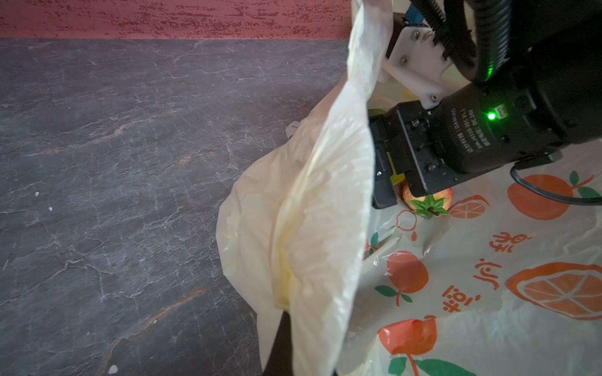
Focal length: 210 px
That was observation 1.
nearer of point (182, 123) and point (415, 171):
point (415, 171)
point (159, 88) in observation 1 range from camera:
0.373 m
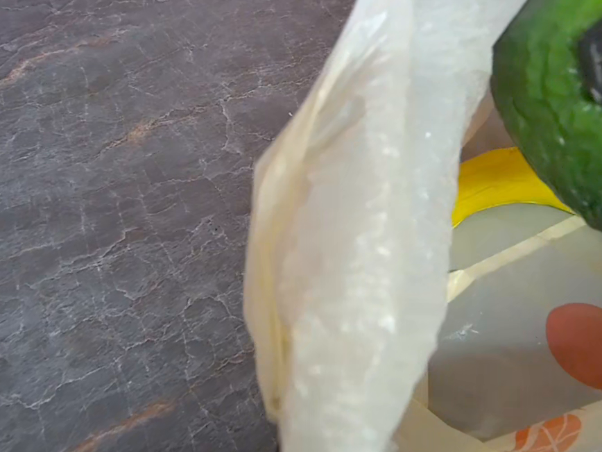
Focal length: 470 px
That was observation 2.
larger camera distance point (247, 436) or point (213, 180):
point (213, 180)
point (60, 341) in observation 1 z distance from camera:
0.177 m
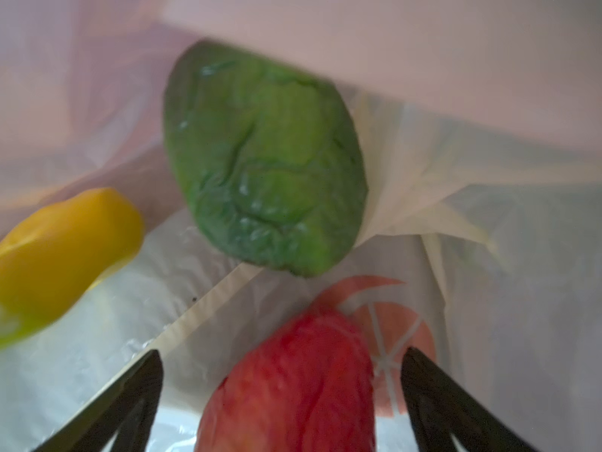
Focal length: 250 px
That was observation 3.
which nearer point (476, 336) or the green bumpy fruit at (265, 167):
the green bumpy fruit at (265, 167)
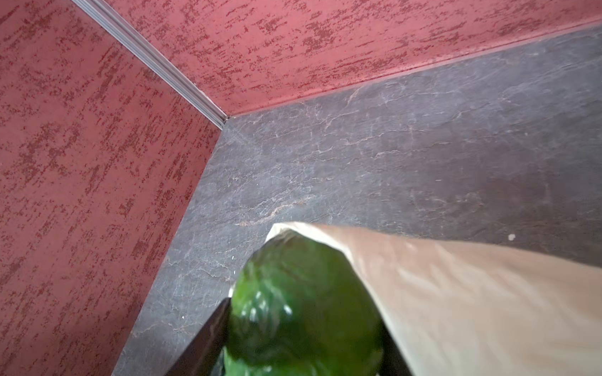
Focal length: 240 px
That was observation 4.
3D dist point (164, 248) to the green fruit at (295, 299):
0.709 m
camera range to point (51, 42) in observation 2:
0.363 m
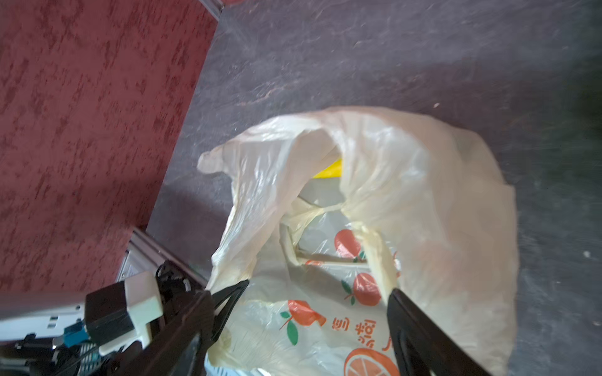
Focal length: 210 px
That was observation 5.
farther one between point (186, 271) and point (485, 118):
point (186, 271)
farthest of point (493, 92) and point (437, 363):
point (493, 92)
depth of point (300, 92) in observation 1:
0.424 m
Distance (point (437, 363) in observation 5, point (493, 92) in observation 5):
0.376 m
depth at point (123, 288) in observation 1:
0.204 m
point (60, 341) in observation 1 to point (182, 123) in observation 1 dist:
0.266 m
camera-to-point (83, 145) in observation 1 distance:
0.287 m
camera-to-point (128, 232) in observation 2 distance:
0.290 m
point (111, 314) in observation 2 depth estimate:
0.267 m
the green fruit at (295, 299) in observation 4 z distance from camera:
0.072 m
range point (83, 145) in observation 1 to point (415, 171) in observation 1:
0.402 m
